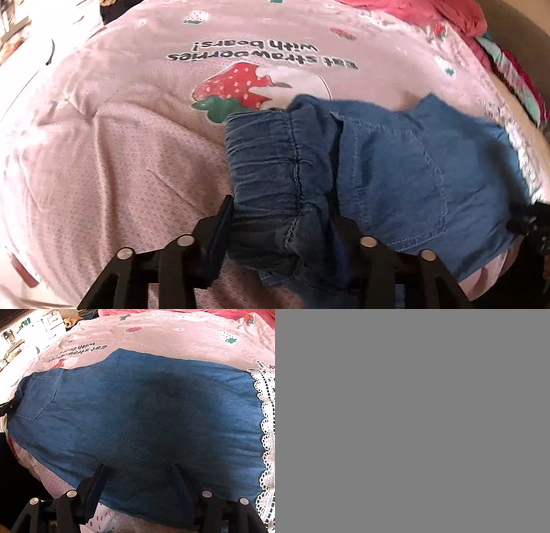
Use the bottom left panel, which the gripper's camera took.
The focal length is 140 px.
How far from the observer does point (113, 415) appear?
0.483 feet

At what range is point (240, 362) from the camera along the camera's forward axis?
188 millimetres

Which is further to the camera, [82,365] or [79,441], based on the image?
[82,365]

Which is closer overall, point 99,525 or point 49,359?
point 99,525

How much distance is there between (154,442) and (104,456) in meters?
0.050

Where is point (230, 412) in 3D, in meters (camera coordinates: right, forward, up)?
(0.098, 0.120, 0.011)

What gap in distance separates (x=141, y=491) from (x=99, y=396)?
12.6 cm

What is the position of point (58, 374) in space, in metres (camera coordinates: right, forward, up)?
(-0.163, 0.235, 0.099)

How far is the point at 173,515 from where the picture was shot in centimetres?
8.7

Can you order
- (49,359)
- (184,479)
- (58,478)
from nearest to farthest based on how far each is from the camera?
(184,479)
(58,478)
(49,359)

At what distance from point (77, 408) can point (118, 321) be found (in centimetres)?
55.4

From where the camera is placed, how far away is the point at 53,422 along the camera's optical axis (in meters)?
0.169

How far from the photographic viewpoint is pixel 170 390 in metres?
0.150

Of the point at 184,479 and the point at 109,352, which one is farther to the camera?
the point at 109,352

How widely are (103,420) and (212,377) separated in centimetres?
14.4

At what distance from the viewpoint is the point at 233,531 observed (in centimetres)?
4.0

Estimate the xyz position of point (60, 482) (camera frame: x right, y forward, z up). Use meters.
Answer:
(-0.098, 0.138, -0.075)

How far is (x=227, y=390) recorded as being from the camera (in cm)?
13.5

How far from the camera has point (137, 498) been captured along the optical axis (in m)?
0.100

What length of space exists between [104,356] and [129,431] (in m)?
0.231

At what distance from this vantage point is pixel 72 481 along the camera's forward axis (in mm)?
118

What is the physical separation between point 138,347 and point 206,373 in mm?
184

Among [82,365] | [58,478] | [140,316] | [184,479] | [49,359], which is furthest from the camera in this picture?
[140,316]
